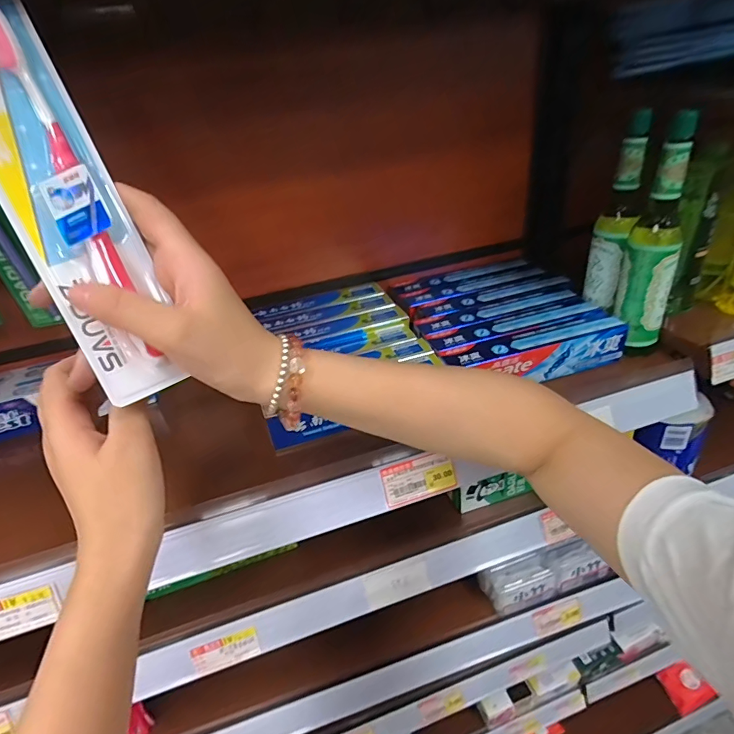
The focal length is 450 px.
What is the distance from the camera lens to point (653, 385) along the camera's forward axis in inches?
18.69

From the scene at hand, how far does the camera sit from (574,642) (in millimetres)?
890

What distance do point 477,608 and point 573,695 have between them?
512 mm

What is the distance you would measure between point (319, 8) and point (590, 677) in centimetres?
118.7

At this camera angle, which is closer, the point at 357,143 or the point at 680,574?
the point at 680,574

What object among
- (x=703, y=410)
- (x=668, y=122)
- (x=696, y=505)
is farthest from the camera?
(x=703, y=410)

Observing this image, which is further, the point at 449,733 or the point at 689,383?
the point at 449,733

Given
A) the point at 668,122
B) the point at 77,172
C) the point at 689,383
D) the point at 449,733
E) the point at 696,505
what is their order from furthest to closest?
the point at 449,733 → the point at 689,383 → the point at 668,122 → the point at 696,505 → the point at 77,172

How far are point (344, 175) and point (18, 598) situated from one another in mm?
535

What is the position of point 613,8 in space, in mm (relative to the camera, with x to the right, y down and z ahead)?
(259, -376, 475)

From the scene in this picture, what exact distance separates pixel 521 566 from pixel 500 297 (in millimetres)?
366

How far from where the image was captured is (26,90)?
22.3 cm

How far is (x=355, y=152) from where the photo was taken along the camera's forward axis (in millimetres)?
562

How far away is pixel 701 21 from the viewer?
49.1 centimetres

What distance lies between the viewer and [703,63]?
448mm

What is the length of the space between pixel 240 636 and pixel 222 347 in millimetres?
365

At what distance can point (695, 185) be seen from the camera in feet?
1.57

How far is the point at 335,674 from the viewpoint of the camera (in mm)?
568

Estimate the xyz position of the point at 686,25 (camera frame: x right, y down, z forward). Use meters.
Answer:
(0.352, -0.376, 0.497)

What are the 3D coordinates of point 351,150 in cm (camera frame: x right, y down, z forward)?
(-1.9, -26.7, 55.7)

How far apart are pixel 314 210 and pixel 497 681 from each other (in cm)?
76.2

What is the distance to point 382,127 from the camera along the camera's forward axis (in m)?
0.55

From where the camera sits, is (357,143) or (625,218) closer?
(625,218)
